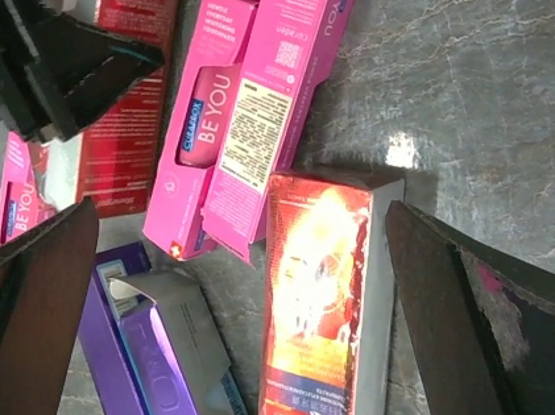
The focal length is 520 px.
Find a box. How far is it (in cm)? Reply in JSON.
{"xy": [331, 276], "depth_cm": 24.1}
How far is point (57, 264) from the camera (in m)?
0.118
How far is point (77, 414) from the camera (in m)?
0.448
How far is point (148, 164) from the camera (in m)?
0.348
